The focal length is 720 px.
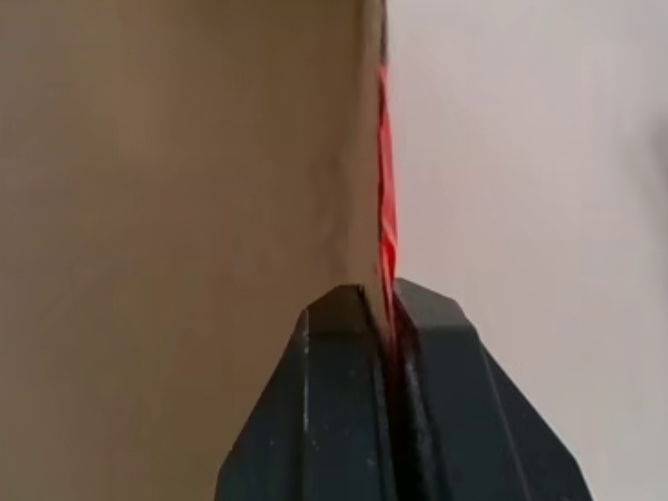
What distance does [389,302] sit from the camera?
3.27 inches

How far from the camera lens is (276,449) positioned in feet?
0.208

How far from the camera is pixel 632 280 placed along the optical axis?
0.580 ft

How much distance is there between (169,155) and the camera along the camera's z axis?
14.4 cm

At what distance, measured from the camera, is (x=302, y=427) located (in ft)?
0.212

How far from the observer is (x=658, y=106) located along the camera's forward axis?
18.5 cm

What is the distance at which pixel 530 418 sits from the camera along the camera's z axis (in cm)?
6.6

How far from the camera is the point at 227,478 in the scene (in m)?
0.061

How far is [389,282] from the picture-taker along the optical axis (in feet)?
0.283
